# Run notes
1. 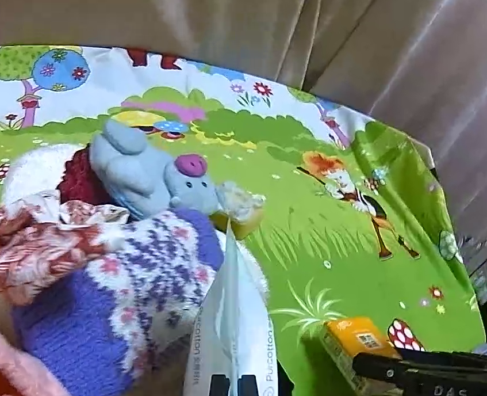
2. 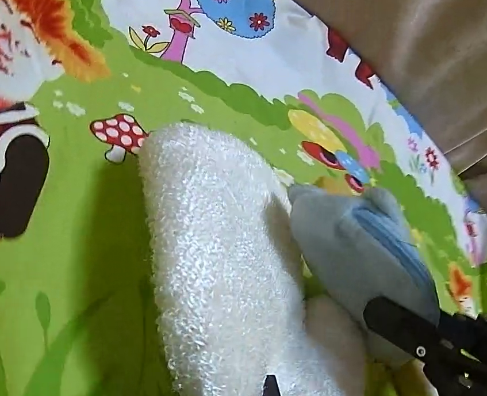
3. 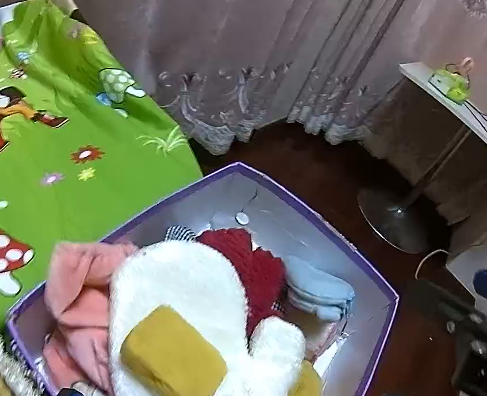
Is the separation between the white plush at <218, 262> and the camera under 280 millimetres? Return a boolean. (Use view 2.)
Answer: True
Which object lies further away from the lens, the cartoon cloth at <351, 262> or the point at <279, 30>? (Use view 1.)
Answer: the point at <279, 30>
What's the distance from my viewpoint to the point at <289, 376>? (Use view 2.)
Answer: The depth is 125 millimetres.
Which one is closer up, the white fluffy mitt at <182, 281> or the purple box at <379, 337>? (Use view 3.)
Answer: The closer one is the white fluffy mitt.
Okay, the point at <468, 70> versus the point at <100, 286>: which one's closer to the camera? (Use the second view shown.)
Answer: Should be the point at <100, 286>.
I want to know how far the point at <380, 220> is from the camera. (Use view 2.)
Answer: It's roughly 152 millimetres from the lens.
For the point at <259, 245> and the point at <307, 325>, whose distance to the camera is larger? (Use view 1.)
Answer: The point at <259, 245> is deeper.
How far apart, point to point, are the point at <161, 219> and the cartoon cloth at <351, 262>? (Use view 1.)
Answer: Around 318 millimetres.
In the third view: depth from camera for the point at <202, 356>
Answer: Looks like 217 millimetres.
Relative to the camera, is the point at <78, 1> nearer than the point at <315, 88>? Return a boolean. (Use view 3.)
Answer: True
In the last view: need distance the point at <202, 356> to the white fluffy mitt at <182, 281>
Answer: 71 millimetres
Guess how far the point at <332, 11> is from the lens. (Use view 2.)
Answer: About 401 millimetres from the camera.
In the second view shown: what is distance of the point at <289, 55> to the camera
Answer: 413 millimetres.
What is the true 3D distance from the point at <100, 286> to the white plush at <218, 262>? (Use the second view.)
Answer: About 56 millimetres.
